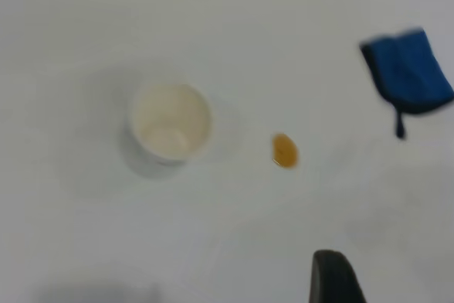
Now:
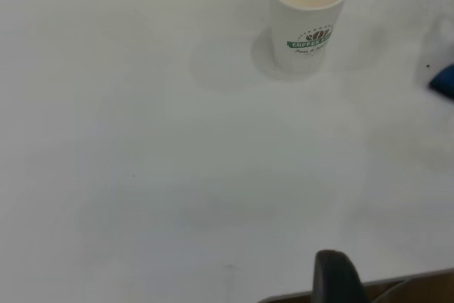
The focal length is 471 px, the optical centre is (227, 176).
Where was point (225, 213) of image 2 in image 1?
out of view
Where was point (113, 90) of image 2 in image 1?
out of view
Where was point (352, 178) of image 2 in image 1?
[217, 276]
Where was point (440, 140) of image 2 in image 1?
[286, 227]
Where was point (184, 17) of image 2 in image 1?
[34, 108]
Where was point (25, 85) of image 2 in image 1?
out of view
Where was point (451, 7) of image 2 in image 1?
[294, 84]
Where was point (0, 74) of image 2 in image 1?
out of view
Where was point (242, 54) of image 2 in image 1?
[105, 151]
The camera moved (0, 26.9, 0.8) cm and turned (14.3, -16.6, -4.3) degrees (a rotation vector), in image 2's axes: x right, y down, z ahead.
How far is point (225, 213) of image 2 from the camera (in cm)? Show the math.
Same point in image 1: out of view, so can't triangulate
Depth ≈ 50.3 cm
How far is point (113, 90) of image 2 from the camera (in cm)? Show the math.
Same point in image 1: out of view, so can't triangulate
Depth ≈ 57.6 cm
